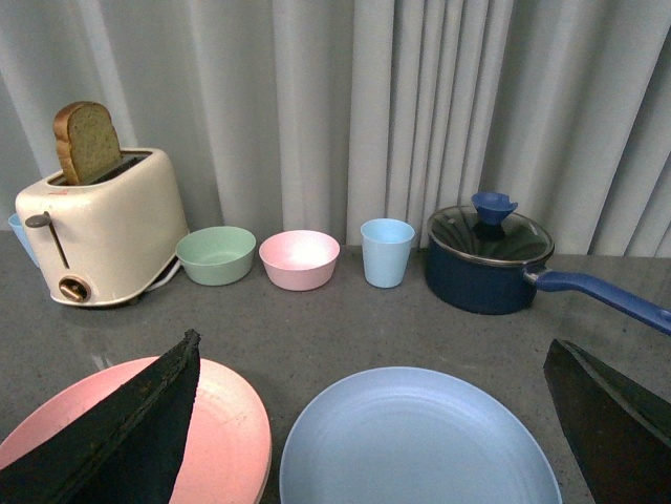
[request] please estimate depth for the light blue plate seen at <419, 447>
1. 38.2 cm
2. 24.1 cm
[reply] 1
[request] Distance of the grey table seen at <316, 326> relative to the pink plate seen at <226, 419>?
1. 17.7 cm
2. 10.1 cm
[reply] 1
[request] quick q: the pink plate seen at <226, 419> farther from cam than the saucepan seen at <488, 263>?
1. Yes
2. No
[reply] 2
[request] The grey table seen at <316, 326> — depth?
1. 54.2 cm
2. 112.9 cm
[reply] 1
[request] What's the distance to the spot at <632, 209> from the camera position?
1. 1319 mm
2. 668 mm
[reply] 2
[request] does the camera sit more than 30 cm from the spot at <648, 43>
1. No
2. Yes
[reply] 2
